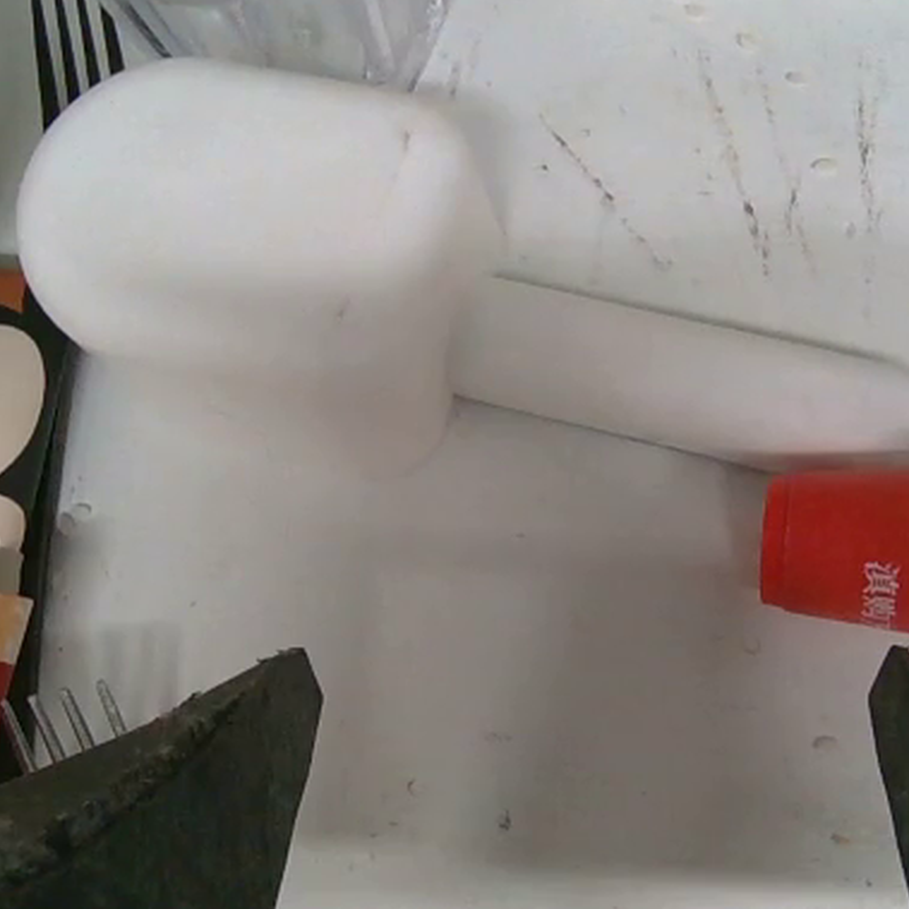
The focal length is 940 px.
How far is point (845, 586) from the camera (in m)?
0.157
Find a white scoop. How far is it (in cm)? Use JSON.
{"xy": [274, 231], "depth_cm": 16.5}
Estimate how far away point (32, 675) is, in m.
0.190
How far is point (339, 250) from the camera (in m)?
0.163
